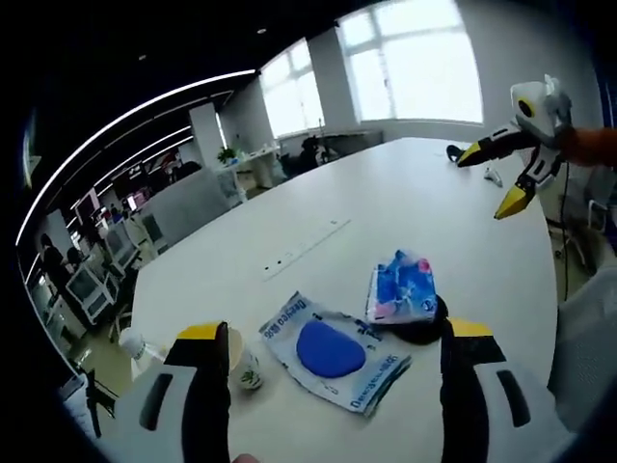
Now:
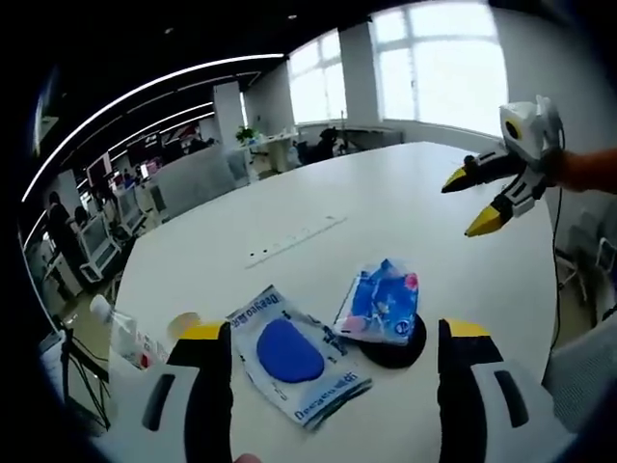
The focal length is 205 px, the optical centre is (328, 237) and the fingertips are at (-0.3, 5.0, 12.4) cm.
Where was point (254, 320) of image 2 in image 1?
[287, 327]
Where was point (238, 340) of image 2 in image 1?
[276, 348]
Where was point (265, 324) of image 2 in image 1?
[299, 329]
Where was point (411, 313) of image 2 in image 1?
[431, 292]
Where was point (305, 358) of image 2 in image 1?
[346, 351]
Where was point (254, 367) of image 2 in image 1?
[298, 370]
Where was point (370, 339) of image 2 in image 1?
[402, 321]
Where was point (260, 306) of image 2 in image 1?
[290, 313]
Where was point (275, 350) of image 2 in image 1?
[315, 351]
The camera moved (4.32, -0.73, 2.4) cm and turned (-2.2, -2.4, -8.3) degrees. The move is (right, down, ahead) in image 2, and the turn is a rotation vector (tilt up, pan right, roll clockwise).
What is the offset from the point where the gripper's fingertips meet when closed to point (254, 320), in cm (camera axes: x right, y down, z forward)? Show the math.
Match in image 1: (287, 327)
Lens distortion: too large to triangulate
Depth by eye ≈ 28.7 cm
Right of the camera ≈ -11.5 cm
Down from the camera ≈ 13.0 cm
Offset = (right, down, depth) - fingertips = (-11.5, 13.0, 28.7) - (-0.3, 5.0, 12.4) = (-11.2, 8.0, 16.3) cm
Between the fingers? no
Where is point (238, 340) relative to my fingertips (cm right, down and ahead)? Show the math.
Match in image 1: (276, 348)
Lens distortion: too large to triangulate
Depth by eye ≈ 25.9 cm
Right of the camera ≈ -13.6 cm
Down from the camera ≈ 15.5 cm
Offset = (right, down, depth) - fingertips = (-13.6, 15.5, 25.9) - (-0.3, 5.0, 12.4) = (-13.3, 10.5, 13.5) cm
Between the fingers? no
